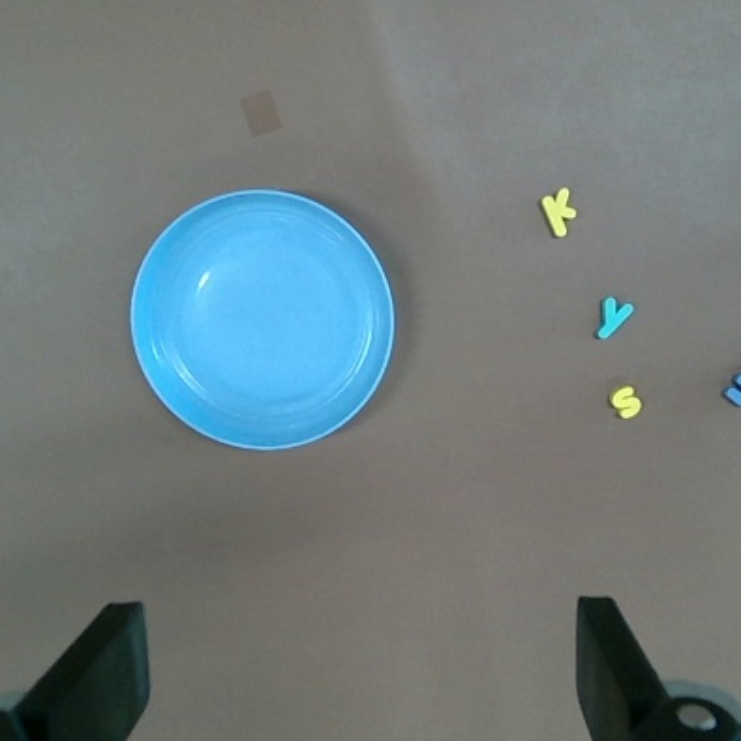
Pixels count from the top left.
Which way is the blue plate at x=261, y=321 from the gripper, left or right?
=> To bring the tool in line with the blue plate, nudge it left.
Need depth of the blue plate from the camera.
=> The depth of the blue plate is 22.3 in.
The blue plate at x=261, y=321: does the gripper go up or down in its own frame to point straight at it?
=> In gripper coordinates, pointing straight at the blue plate at x=261, y=321 requires the gripper to move up.
